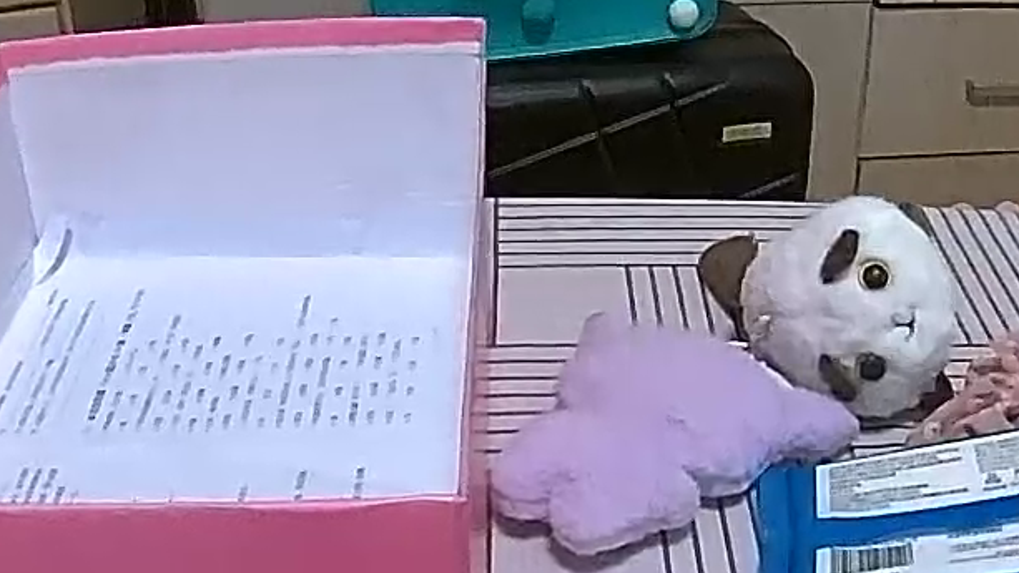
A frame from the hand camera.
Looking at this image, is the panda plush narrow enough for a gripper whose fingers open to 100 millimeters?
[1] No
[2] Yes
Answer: 2
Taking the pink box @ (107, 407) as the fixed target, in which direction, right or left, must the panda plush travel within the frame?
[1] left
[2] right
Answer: 1
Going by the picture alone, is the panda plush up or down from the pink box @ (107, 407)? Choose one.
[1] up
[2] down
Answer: 1
